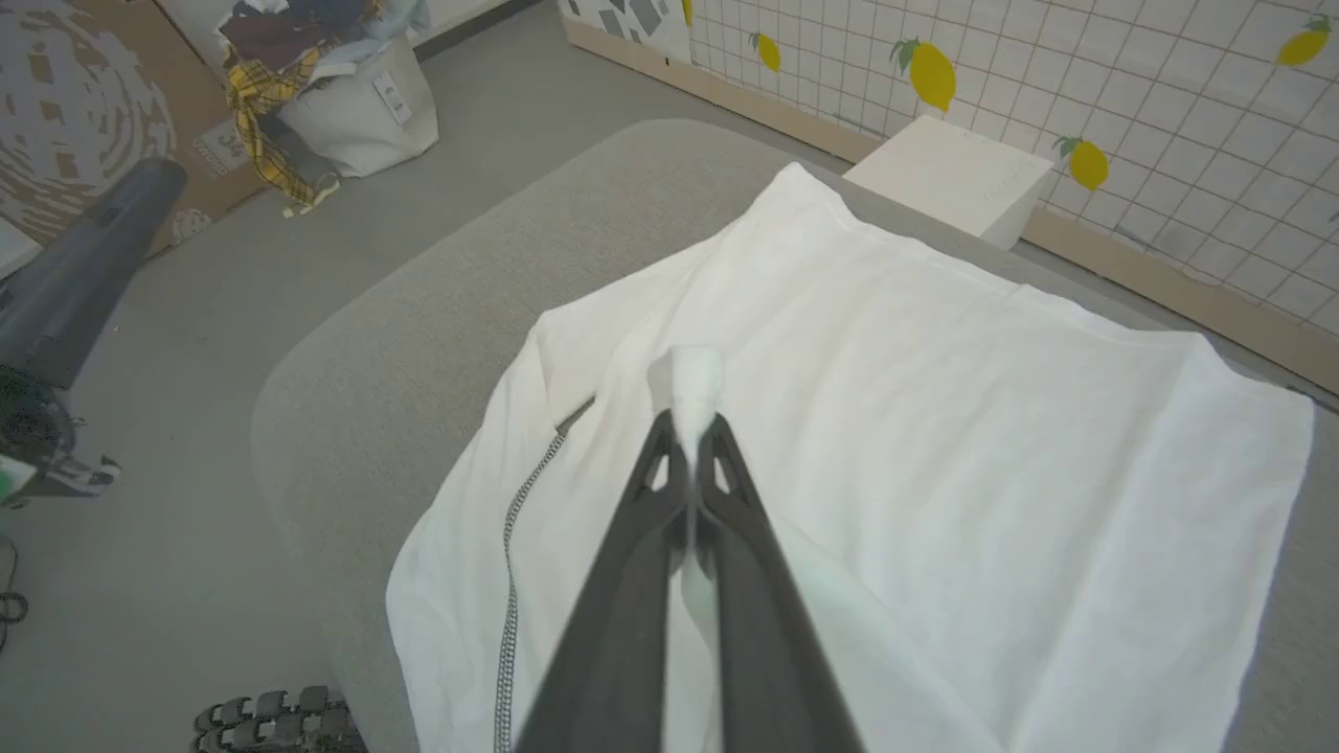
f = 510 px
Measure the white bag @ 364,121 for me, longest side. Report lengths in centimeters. 34.5 cm.
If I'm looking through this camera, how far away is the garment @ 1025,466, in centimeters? 26.1 cm.
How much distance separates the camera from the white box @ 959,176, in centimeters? 73.8 cm.
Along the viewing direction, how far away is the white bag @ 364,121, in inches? 49.7 in.
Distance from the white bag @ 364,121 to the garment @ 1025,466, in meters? 1.539 m.
